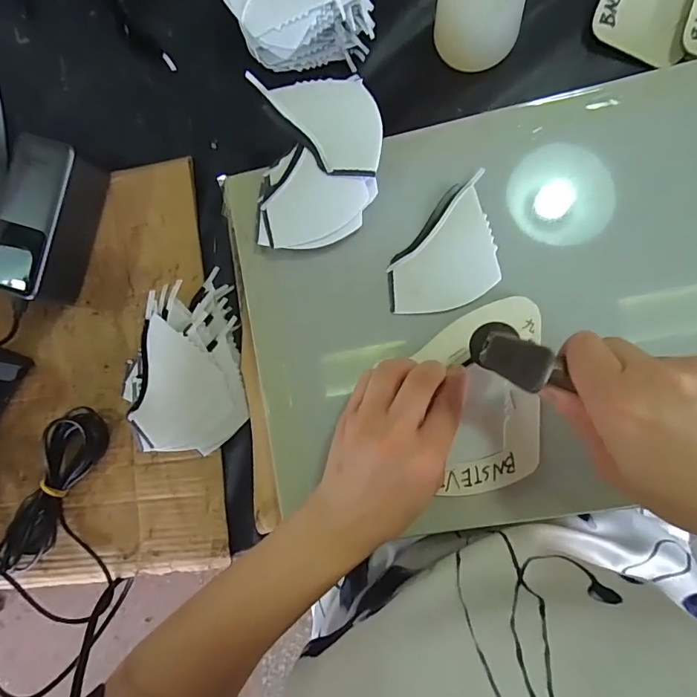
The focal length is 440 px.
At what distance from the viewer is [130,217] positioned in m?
0.396

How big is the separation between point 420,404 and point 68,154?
1.127 ft

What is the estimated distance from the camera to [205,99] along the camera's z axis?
395 mm

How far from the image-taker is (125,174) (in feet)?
1.302

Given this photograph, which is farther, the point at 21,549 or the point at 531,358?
the point at 21,549

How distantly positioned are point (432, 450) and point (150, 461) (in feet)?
0.854

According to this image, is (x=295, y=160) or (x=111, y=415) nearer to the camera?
(x=295, y=160)

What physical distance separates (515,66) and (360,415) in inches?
12.44

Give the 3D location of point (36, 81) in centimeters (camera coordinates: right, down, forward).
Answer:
(-30.4, -26.1, 42.6)

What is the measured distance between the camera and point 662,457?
194mm

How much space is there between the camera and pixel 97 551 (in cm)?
38.2

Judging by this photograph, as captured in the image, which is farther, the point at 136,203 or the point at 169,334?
the point at 136,203

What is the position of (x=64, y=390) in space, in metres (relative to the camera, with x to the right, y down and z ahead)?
(-0.262, 0.039, 0.402)

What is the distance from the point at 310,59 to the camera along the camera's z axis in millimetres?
378

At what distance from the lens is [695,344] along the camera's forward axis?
35.1 centimetres

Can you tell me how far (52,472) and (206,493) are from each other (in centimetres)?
13.6

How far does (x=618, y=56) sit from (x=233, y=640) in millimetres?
506

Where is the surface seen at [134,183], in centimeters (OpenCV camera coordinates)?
(-19.3, -14.9, 39.5)

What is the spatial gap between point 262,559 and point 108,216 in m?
0.329

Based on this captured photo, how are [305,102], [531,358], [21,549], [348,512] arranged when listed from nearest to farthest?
[531,358]
[348,512]
[305,102]
[21,549]

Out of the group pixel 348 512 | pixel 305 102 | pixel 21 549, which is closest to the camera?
pixel 348 512

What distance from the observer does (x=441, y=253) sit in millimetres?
314

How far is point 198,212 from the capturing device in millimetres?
387
